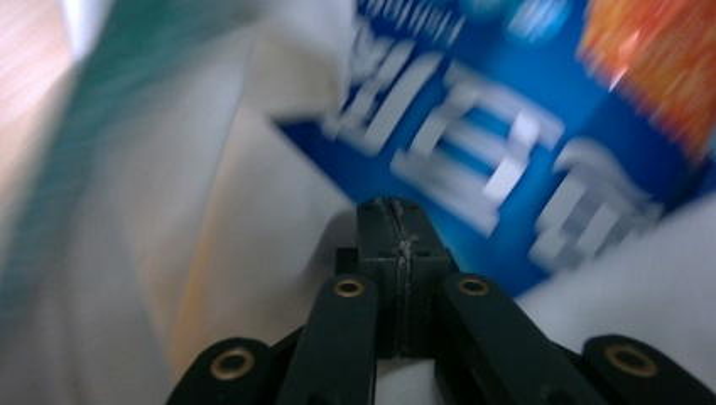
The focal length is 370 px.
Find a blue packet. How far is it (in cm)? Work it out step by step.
Position in the image: (478, 129)
Edge pixels: (358, 29), (657, 220)
Apparent span = √((657 − 358)² + (220 − 29)²) = 355 px
Actual span ≈ 10.8 cm
Distance from the camera = focal length × actual span ÷ apparent span = 370 × 10.8 ÷ 355 = 11.3 cm
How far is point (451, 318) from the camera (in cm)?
6.7
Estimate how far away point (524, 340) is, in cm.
5.7
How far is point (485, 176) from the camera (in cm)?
10.8
